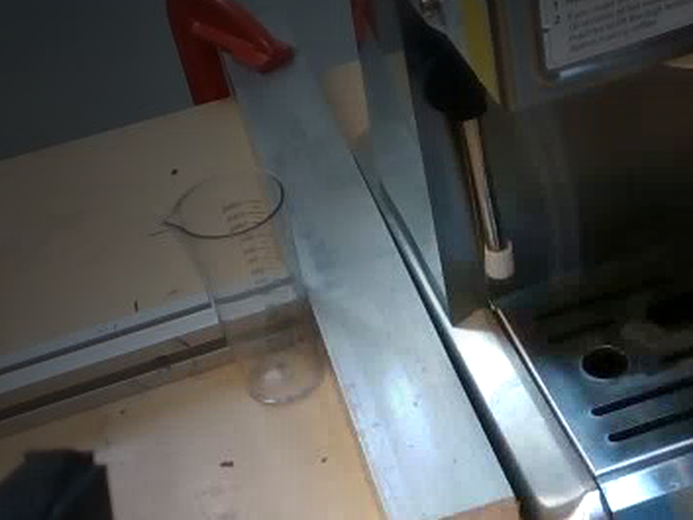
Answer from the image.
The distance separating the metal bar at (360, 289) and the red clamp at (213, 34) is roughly 30.1 cm.
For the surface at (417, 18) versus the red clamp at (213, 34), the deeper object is the red clamp at (213, 34).
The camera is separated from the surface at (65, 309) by 69.6 cm.
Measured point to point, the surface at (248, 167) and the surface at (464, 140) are 31.5 cm apart.
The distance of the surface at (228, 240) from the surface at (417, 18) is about 13.4 cm.
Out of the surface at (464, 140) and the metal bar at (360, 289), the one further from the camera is the metal bar at (360, 289).
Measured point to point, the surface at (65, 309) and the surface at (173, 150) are 16.2 cm apart.
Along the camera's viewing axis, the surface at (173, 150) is 81.2 cm out.
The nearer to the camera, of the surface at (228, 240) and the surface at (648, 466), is the surface at (648, 466).
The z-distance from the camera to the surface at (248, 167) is 78.0 cm.
